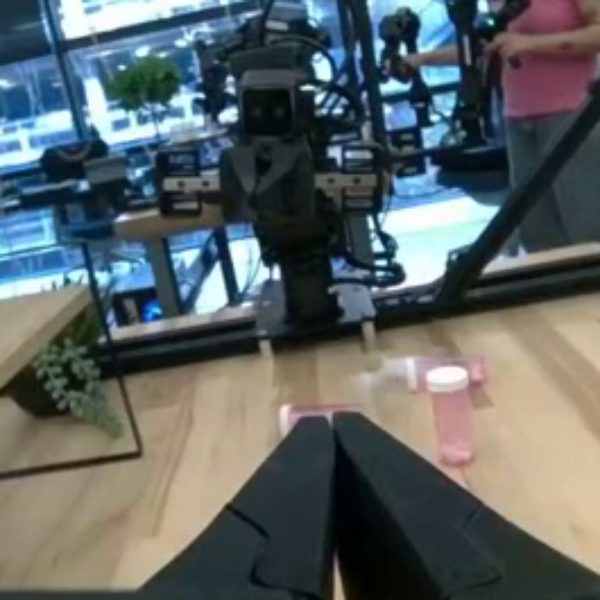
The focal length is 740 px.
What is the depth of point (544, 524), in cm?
40.7
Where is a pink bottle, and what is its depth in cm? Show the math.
Pixel: (449, 381)
Edge pixels: (447, 367), (455, 464)
Size in the image = √((455 − 447)² + (464 − 367)²) = 97 px
Real size ≈ 6.6 cm
Distance from the camera = focal length × real size ÷ size in the image = 740 × 6.6 ÷ 97 = 50.4 cm
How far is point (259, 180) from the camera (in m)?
0.553
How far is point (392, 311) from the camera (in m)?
0.765
